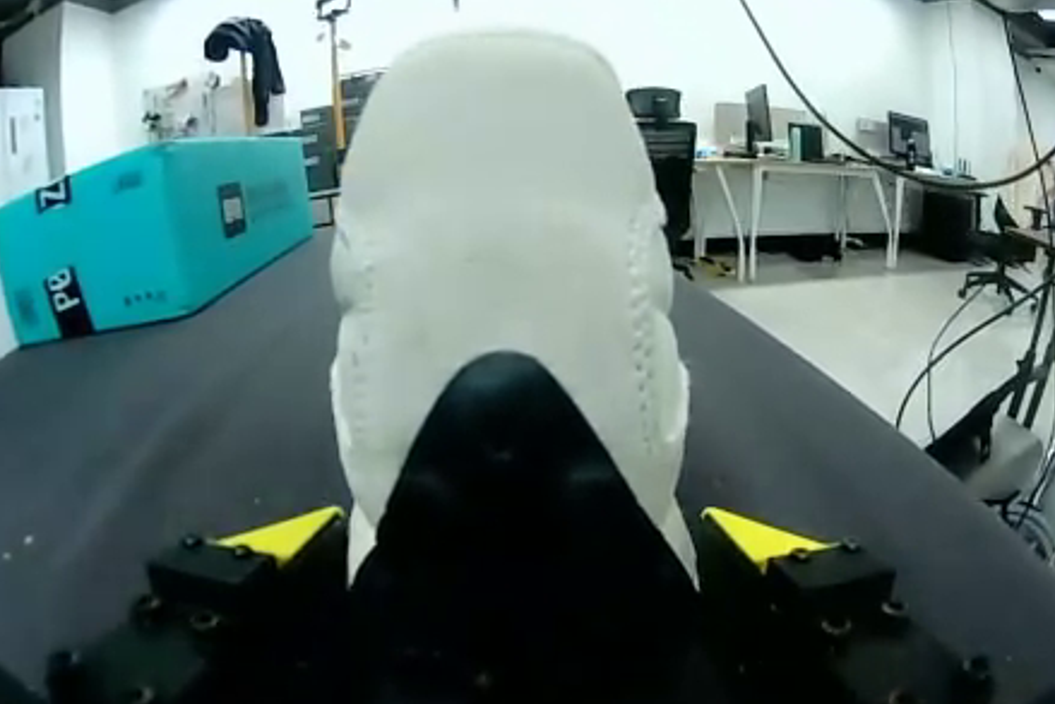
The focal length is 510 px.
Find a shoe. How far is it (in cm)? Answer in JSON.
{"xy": [501, 219], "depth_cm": 7.2}
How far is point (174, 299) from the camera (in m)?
0.368
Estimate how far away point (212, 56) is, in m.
2.005
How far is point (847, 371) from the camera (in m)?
1.730
